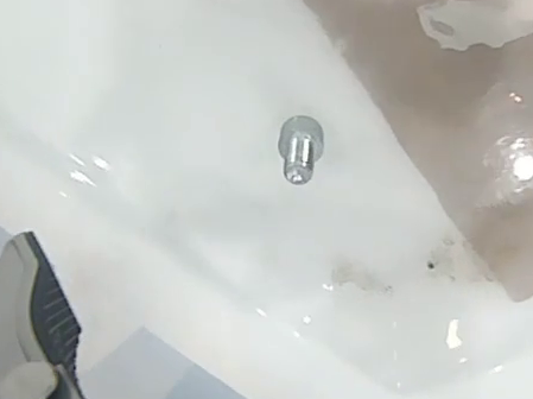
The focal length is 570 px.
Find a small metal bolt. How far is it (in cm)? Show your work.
Location: (299, 146)
Opposite edges: (300, 115), (300, 184)
Apparent size = 184 - 115 = 69 px
Physical size ≈ 2.0 cm
Depth = focal length * physical size / apparent size = 570 * 2.0 / 69 = 16.5 cm
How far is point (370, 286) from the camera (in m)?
0.199
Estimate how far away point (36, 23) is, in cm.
14.5
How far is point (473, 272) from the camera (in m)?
0.197
